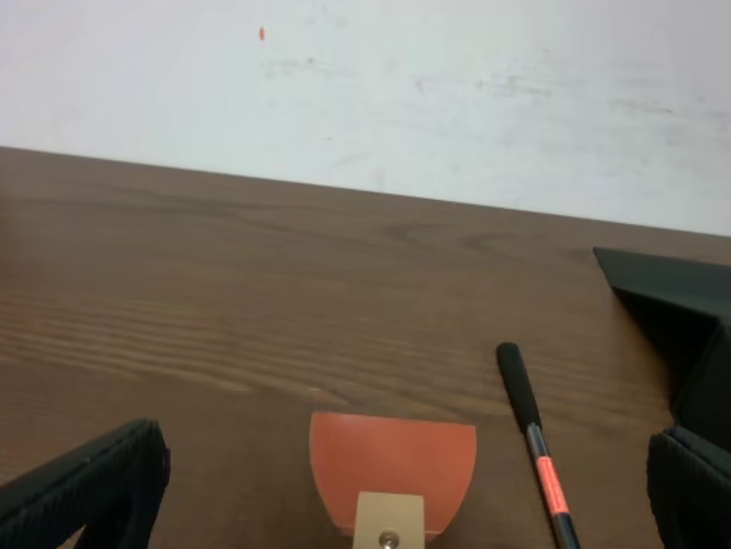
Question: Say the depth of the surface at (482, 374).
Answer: roughly 35.4 centimeters

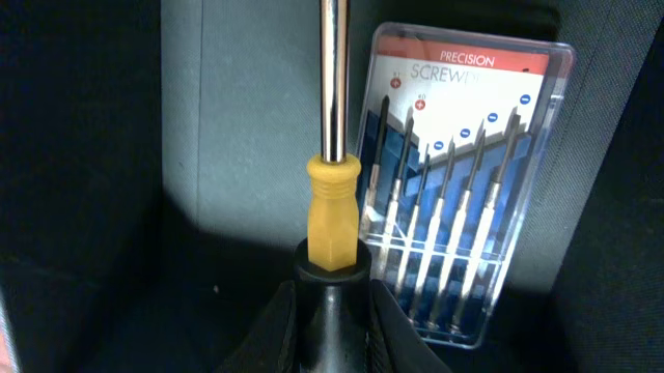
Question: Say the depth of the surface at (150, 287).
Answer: roughly 16.6 centimeters

